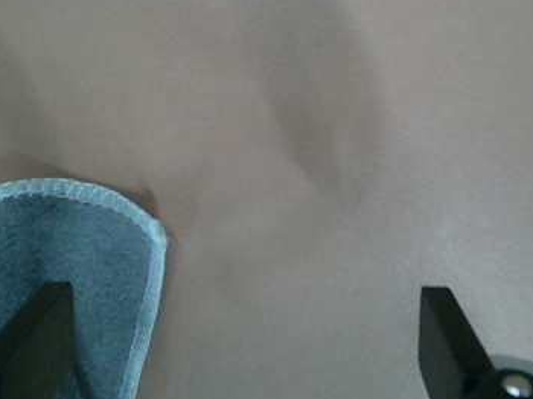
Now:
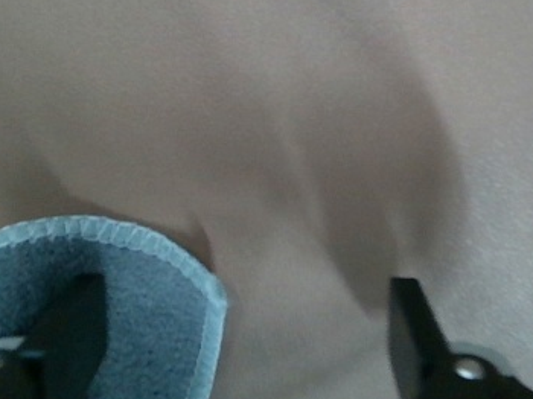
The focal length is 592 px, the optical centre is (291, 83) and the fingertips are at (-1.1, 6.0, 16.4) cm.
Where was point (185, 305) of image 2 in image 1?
[135, 247]
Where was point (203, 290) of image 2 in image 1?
[148, 232]
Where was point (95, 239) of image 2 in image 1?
[64, 196]
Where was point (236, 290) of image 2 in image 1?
[173, 231]
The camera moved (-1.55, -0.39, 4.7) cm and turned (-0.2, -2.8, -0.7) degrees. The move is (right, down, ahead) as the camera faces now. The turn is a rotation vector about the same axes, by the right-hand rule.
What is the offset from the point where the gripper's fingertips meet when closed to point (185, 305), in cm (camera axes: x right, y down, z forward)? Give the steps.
Same point in image 1: (135, 247)
Lens distortion: small
Corrected for the turn = (135, 247) rotated by (0.2, 2.8, 0.7) degrees = (164, 241)
Parallax in y = 241 - 305 = -64 px
Pixels from centre = 241 - 83 = 158 px
Depth = (focal length × move down - pixels from centre × move ahead) / parallax = (592 × (-0.39) - 158 × 4.7) / (-64) = (-230.88 - 742.6) / (-64) = -973.48 / (-64) = 15.2 cm
Right of the camera = (x - centre x) × depth / focal length = (185 - 291) × 15.2 / 592 = -2.7 cm
Down from the camera = (y - centre y) × depth / focal length = (305 - 83) × 15.2 / 592 = 5.7 cm
Offset = (right, down, depth) - fingertips = (-2.7, 5.7, 15.2) - (-1.1, 6.0, 16.4) = (-1.6, -0.3, -1.2) cm
If I closed now, would that point be between the fingertips? yes
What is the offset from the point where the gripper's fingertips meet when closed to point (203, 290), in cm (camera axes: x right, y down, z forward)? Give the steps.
Same point in image 1: (148, 232)
Lens distortion: small
Corrected for the turn = (148, 232) rotated by (0.2, 2.8, 0.7) degrees = (177, 227)
Parallax in y = 227 - 290 = -63 px
Pixels from centre = 227 - 83 = 144 px
Depth = (focal length × move down - pixels from centre × move ahead) / parallax = (592 × (-0.39) - 144 × 4.7) / (-63) = (-230.88 - 676.8) / (-63) = -907.68 / (-63) = 14.4 cm
Right of the camera = (x - centre x) × depth / focal length = (203 - 291) × 14.4 / 592 = -2.1 cm
Down from the camera = (y - centre y) × depth / focal length = (290 - 83) × 14.4 / 592 = 5.0 cm
Offset = (right, down, depth) - fingertips = (-2.1, 5.0, 14.4) - (-1.1, 6.0, 16.4) = (-1.0, -1.0, -2.0) cm
If I closed now, would that point be between the fingertips? maybe
